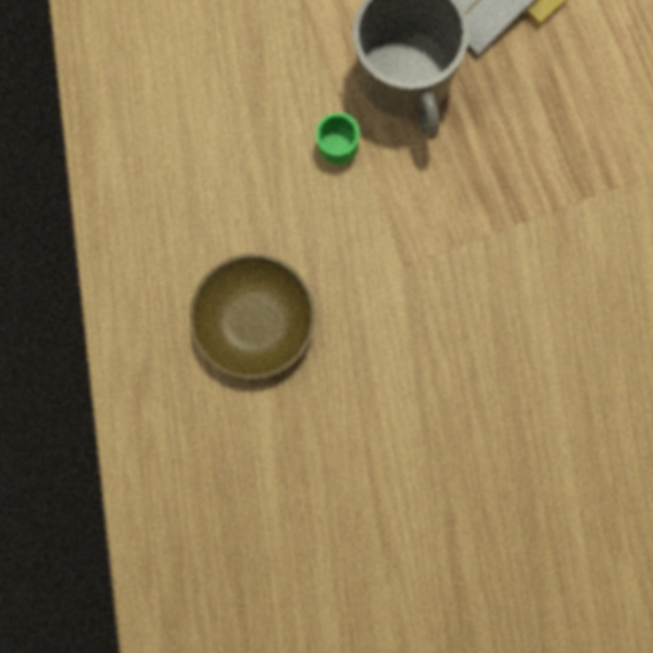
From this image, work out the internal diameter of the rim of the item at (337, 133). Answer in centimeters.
3.0 cm
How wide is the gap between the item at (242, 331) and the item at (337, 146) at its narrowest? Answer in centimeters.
9.4 cm
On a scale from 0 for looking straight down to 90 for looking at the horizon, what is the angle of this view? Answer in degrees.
6 degrees
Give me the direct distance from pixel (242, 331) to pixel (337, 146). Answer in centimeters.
17.4 cm
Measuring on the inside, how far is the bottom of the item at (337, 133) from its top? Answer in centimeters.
2.6 cm
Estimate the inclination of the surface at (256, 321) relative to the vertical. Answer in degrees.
90 degrees
